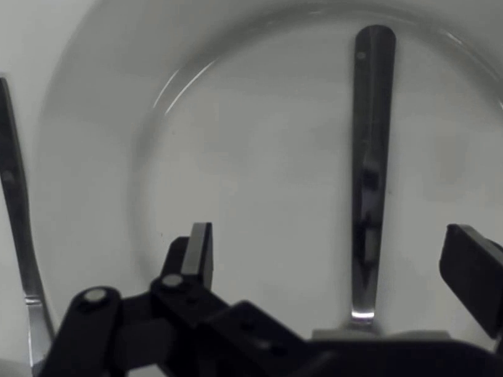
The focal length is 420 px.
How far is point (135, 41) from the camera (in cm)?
18.5
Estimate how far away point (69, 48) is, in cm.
18.3
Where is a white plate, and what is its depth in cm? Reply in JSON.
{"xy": [249, 119], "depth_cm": 19.0}
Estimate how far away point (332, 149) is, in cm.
18.7
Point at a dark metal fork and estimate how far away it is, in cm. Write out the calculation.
Position in the image: (373, 137)
Opposite edges: (351, 176), (386, 178)
Apparent size = sqrt((386 - 351)**2 + (178 - 176)**2) = 35 px
True size ~ 1.5 cm
Distance = focal length * true size / apparent size = 420 * 1.5 / 35 = 18.0 cm
